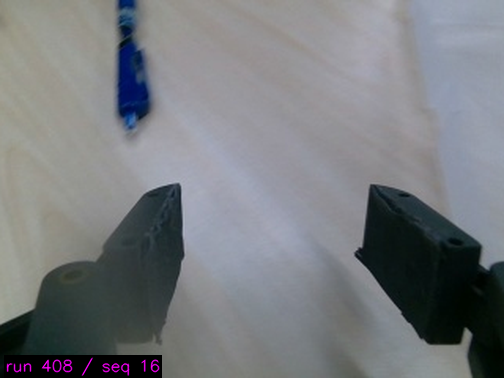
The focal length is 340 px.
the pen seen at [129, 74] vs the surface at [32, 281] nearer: surface at [32, 281]
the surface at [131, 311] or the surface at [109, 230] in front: surface at [131, 311]
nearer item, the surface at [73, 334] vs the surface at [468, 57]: surface at [73, 334]
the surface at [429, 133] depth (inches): 6.3
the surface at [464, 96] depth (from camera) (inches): 6.8
